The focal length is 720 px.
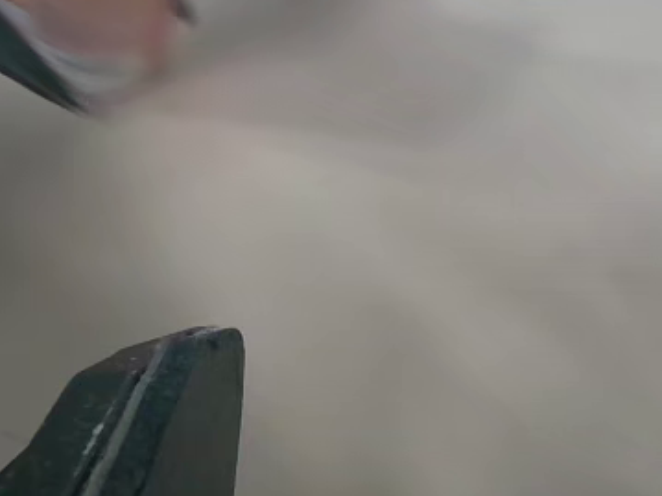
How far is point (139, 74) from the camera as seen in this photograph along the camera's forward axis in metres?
0.31

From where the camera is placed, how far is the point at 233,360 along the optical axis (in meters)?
0.10

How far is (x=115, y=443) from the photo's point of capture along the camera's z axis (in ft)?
0.22

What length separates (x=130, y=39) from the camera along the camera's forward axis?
0.28 meters

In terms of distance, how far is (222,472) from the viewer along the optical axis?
8.8cm
